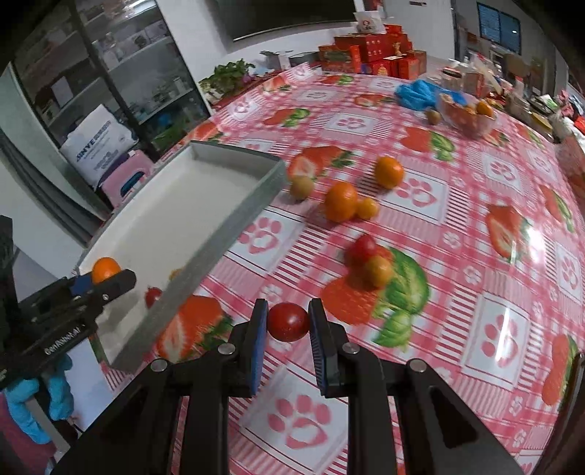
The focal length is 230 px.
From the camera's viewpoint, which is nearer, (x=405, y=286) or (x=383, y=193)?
(x=405, y=286)

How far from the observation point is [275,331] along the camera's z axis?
109 millimetres

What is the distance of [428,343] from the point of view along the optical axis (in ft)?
0.442

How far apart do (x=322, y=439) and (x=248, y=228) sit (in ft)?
0.687

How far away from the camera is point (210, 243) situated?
0.200 meters

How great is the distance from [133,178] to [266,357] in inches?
44.33

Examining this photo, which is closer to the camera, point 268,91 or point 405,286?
point 405,286

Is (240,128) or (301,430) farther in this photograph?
(240,128)

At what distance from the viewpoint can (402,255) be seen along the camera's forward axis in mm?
178

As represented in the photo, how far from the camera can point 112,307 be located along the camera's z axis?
0.220 meters

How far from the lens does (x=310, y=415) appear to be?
129mm

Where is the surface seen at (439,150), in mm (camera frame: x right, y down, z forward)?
(213, -138, 238)

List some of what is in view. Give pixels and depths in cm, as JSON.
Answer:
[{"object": "tablecloth", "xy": [421, 205], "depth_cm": 20.1}, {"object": "small red tomato", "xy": [288, 322], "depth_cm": 10.7}, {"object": "kiwi", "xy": [302, 187], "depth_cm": 22.5}]

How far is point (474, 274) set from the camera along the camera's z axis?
0.148 metres

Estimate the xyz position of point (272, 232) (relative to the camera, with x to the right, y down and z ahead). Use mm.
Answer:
(-15, -17, 226)

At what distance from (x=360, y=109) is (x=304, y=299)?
35.9cm

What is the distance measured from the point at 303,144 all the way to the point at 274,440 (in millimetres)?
346

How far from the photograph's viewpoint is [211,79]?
4.147 ft
